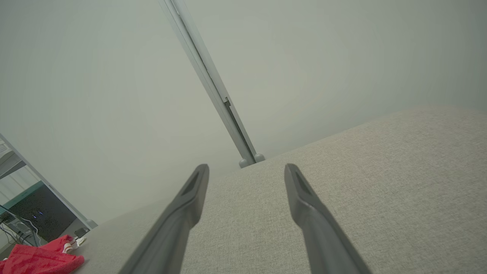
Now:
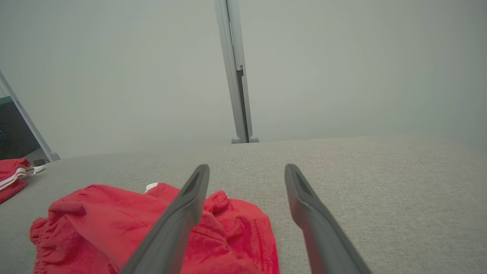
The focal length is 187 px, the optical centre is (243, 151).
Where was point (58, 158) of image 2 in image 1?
[95, 225]
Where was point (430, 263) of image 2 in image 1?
[418, 241]
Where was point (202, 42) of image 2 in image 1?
[187, 89]
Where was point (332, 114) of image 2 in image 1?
[323, 111]
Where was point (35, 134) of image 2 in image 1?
[70, 208]
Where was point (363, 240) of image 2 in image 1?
[355, 234]
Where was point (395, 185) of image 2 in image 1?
[381, 172]
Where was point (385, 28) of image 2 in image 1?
[342, 21]
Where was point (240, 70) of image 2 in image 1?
[227, 102]
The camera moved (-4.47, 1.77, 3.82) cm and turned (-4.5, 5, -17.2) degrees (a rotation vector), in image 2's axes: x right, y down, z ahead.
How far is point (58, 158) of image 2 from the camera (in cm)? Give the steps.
Match in image 1: (95, 225)
Lens distortion: too large to triangulate
Depth by eye ≈ 93.3 cm
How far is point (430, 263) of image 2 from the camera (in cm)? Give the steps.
Match in image 1: (418, 241)
Lens distortion: too large to triangulate
Depth by eye ≈ 16.0 cm
